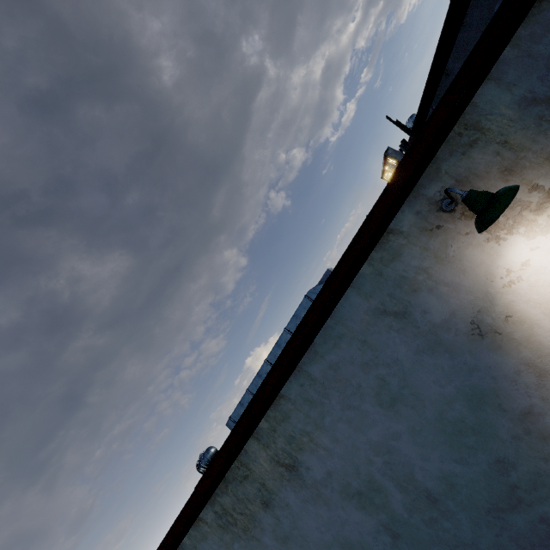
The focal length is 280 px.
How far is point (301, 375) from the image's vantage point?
356 centimetres

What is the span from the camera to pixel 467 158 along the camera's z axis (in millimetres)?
2855

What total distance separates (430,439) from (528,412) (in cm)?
99

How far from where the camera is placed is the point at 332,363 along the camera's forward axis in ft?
11.2

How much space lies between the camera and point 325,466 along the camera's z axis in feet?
11.5

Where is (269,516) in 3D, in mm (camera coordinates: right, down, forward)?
(-77, 3338, 3809)

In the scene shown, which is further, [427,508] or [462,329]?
[427,508]

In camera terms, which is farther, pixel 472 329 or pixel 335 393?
pixel 335 393

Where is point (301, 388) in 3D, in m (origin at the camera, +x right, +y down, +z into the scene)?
(0.34, 1.48, 3.57)

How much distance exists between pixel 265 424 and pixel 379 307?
87.3 inches

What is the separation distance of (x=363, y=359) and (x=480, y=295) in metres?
1.42

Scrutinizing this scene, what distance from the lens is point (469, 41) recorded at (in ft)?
15.1

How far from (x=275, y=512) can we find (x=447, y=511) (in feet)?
7.00

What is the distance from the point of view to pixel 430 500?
3.12 meters

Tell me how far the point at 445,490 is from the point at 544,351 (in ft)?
6.04

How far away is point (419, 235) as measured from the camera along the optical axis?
3.04 meters

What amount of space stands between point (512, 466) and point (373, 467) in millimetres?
1401

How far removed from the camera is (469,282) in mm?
2900

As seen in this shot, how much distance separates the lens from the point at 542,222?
8.79 feet

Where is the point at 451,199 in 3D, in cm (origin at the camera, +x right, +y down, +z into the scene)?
(174, -74, 271)

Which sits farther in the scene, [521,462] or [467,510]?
[467,510]
